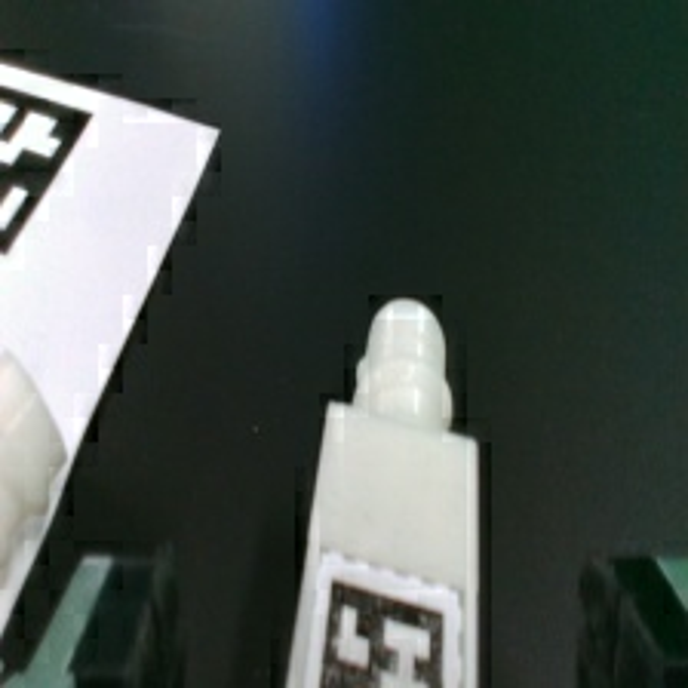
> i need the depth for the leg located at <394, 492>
Estimated at 90 mm.
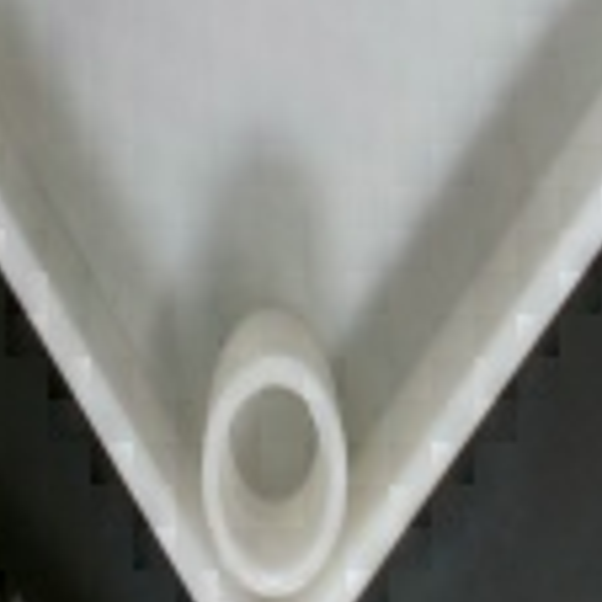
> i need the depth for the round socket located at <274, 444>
Estimated at 213 mm.
